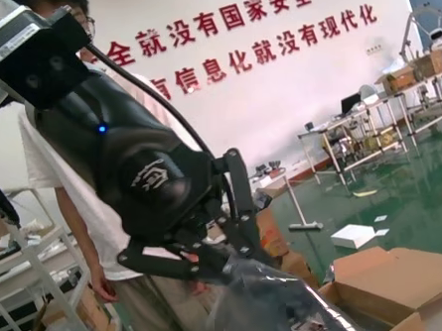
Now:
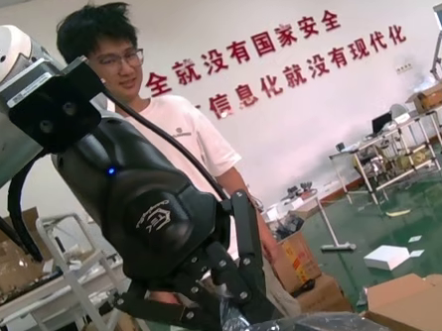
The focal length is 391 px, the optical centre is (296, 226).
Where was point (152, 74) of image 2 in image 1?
[114, 44]
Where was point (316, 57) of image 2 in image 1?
[286, 34]
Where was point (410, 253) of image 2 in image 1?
[376, 232]
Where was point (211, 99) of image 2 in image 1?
[177, 73]
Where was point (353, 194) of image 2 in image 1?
[321, 174]
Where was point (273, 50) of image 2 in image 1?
[242, 24]
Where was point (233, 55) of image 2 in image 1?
[201, 28]
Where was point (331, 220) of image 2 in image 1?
[299, 199]
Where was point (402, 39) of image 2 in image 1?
[373, 19]
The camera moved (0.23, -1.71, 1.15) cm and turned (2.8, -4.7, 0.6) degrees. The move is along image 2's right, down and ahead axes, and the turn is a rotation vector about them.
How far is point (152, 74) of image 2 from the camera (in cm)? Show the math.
Match in image 1: (114, 44)
Lens distortion: small
Corrected for the turn = (114, 44) rotated by (-2.8, 4.7, -0.6) degrees = (153, 74)
Parallax in x = 153 - 152 = 1 px, too small to triangulate
Estimated depth: about 459.0 cm
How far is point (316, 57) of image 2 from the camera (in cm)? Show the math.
Match in image 1: (286, 34)
Lens distortion: small
Corrected for the turn = (286, 34) rotated by (-2.8, 4.7, -0.6) degrees = (316, 57)
Parallax in x = 316 - 316 = 0 px, too small to triangulate
Estimated depth: about 521.3 cm
